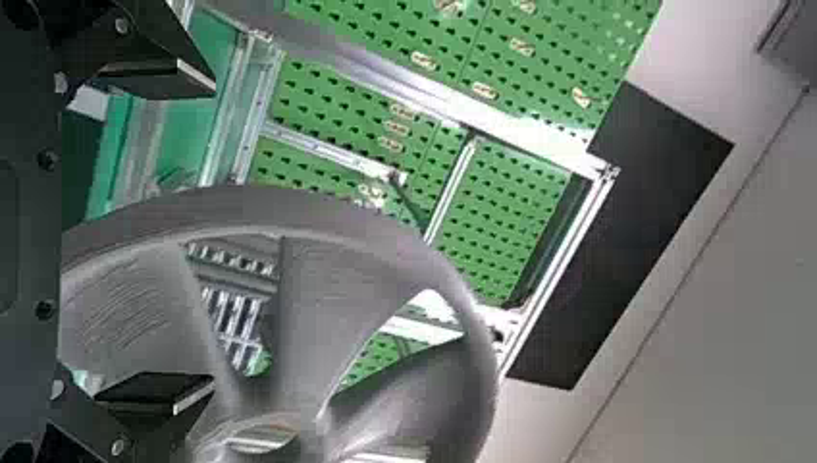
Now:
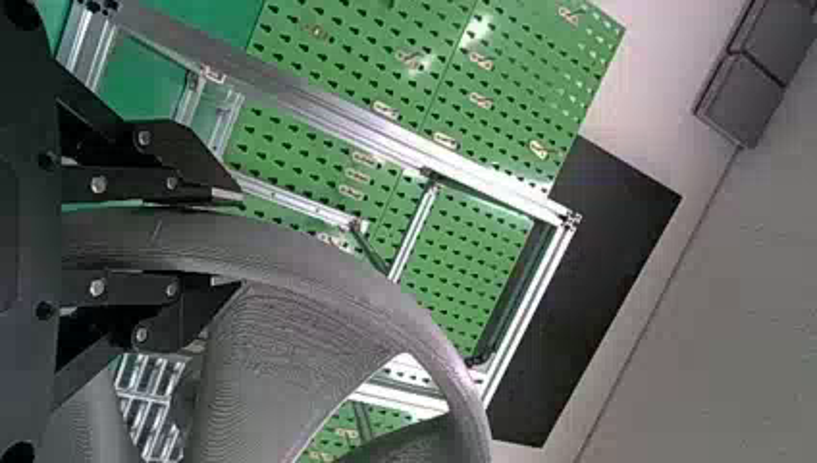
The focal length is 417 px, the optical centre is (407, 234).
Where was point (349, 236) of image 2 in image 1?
[388, 187]
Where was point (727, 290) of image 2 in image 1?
[776, 242]
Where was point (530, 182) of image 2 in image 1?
[571, 131]
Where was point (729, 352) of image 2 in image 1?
[771, 305]
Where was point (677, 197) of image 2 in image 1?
[728, 146]
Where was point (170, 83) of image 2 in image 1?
[227, 46]
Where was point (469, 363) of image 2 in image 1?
[507, 305]
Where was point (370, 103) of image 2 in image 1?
[409, 53]
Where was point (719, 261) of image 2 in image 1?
[770, 212]
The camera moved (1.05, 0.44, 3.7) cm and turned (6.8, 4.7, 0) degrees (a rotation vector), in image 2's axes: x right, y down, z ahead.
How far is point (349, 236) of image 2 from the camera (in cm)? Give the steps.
Same point in image 1: (388, 187)
Lens distortion: small
Without the rotation = (388, 187) rotated by (-6.8, -4.7, 0) degrees = (354, 237)
Shift in x = 354 - 349 = 5 px, too small to triangulate
Depth ≈ 121.8 cm
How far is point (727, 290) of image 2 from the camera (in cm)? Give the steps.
Same point in image 1: (776, 242)
Lens distortion: small
Without the rotation = (776, 242) rotated by (-6.8, -4.7, 0) degrees = (722, 290)
Shift in x = 722 - 727 = -5 px, too small to triangulate
Depth ≈ 162.1 cm
